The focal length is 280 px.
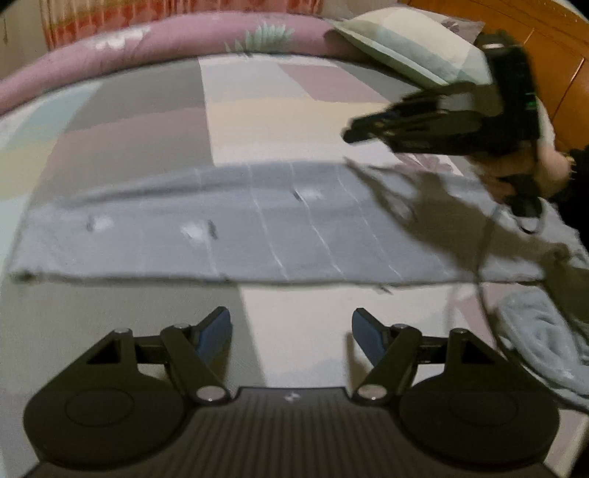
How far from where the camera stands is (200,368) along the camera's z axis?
73 millimetres

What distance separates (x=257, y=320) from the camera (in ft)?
0.588

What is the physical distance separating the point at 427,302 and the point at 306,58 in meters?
0.673

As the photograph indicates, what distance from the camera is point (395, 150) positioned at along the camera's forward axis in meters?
0.213

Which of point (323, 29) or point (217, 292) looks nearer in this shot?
point (217, 292)

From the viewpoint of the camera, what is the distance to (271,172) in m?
0.273

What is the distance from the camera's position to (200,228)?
0.218m

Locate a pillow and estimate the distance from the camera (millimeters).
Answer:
(405, 47), 529 millimeters

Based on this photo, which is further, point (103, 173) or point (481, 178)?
point (103, 173)

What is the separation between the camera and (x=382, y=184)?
29.2 centimetres

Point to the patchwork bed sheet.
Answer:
(302, 306)

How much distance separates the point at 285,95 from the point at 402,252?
33.3 cm

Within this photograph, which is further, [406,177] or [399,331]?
[406,177]

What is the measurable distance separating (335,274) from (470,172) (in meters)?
0.322

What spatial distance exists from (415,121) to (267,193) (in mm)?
149

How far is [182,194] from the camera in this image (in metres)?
0.239

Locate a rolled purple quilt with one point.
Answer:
(147, 47)

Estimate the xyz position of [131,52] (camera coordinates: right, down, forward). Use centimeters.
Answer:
(-38.3, -47.3, 44.7)

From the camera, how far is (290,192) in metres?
0.259

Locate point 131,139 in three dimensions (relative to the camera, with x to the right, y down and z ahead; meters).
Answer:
(-0.205, -0.139, 0.289)

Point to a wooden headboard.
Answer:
[559, 73]
